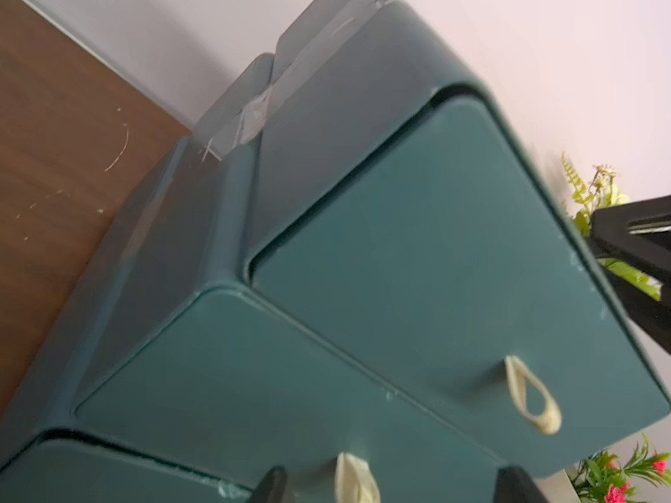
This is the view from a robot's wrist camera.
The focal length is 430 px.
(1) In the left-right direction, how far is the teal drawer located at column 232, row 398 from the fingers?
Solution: Left 0.050m.
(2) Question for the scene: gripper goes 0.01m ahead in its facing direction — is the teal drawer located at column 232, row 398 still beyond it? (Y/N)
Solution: Y.
